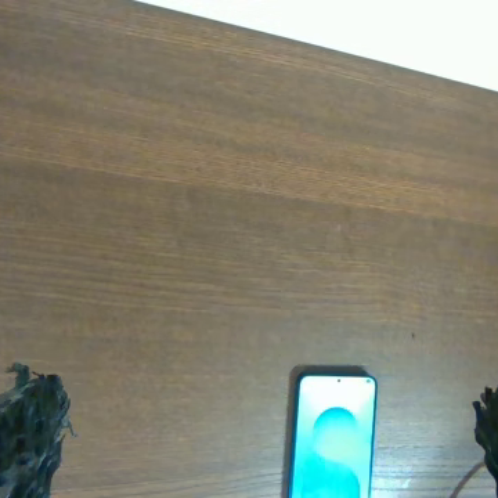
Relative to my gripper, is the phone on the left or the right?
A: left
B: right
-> B: right
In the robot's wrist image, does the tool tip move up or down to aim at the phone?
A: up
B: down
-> B: down
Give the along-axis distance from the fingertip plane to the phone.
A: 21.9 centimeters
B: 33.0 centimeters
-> A: 21.9 centimeters
